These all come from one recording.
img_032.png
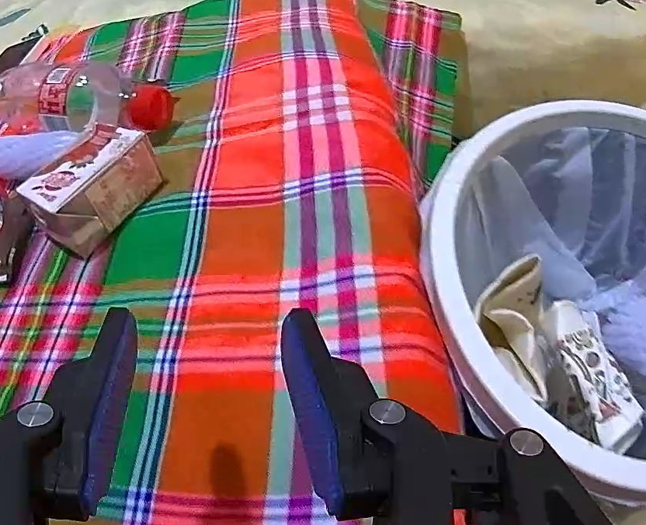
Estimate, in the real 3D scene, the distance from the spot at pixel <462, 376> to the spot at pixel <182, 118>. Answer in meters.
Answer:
0.243 meters
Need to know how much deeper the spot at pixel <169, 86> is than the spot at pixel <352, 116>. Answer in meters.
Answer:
0.063 meters more distance.
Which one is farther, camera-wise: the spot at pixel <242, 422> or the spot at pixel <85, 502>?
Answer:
The spot at pixel <242, 422> is farther.
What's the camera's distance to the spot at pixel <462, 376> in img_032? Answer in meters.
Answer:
Its depth is about 0.188 meters.
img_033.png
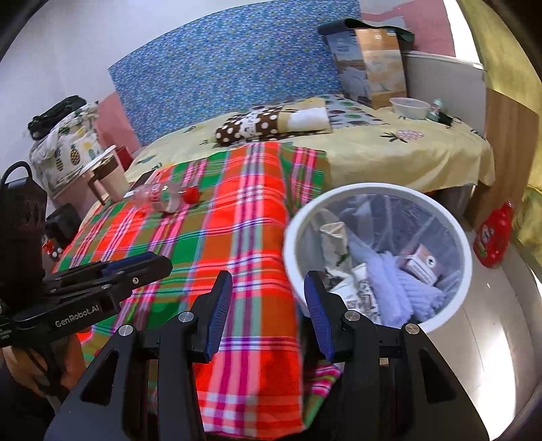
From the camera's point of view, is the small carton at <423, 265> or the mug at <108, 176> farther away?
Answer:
the mug
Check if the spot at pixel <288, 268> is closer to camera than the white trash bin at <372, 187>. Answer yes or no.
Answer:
Yes
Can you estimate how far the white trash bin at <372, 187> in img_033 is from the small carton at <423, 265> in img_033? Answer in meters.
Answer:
0.145 meters
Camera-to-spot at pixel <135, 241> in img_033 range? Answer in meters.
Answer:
Roughly 0.334 meters.
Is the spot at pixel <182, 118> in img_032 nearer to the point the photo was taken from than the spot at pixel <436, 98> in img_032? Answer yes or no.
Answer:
Yes
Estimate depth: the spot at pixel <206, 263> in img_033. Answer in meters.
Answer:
It's about 0.255 meters away.
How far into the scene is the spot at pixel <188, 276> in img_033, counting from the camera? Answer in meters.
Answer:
The spot at pixel <188, 276> in img_033 sits about 0.242 meters away.
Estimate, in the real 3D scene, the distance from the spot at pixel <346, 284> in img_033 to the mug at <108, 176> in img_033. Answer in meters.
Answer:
I'd say 0.631 meters.
